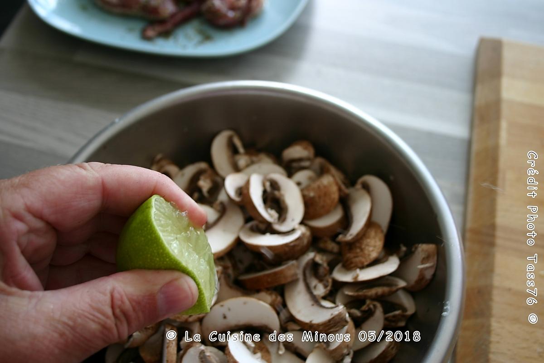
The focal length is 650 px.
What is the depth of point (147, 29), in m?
0.467
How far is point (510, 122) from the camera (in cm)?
40.7
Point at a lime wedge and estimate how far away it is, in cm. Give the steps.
Location: (168, 247)
Edge pixels: (130, 215), (214, 287)
Apparent size = sqrt((214 - 130)**2 + (287 - 215)**2) = 111 px
True size ~ 4.8 cm
Distance from the camera = focal length * true size / apparent size = 650 * 4.8 / 111 = 28.1 cm
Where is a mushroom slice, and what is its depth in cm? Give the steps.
Location: (240, 316)
Edge pixels: (202, 319), (275, 314)
Apparent size = sqrt((275 - 202)**2 + (319 - 314)**2) = 73 px
True size ~ 3.7 cm
Distance from the camera = focal length * true size / apparent size = 650 * 3.7 / 73 = 32.9 cm
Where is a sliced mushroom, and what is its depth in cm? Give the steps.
Location: (311, 303)
Edge pixels: (298, 258), (328, 332)
Apparent size = sqrt((328 - 298)**2 + (332 - 258)**2) = 80 px
True size ~ 4.0 cm
Distance from the camera = focal length * true size / apparent size = 650 * 4.0 / 80 = 32.5 cm
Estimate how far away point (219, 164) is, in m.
0.390
